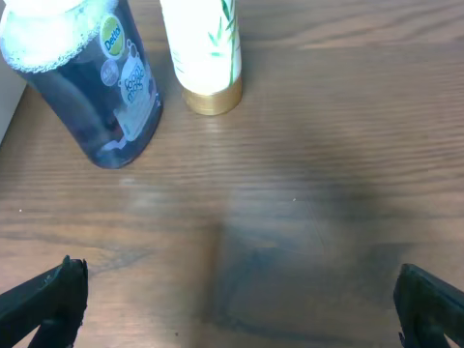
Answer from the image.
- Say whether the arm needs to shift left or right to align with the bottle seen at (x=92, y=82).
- left
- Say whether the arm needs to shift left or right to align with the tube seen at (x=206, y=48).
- left
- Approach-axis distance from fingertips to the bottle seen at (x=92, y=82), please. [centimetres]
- 9.9 centimetres
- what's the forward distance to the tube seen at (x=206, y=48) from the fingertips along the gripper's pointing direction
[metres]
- 0.135 metres
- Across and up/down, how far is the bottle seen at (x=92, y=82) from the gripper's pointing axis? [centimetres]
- left: 7.9 centimetres, up: 4.6 centimetres
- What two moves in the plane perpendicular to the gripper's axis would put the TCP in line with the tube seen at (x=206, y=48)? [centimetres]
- left: 2.1 centimetres, up: 6.1 centimetres
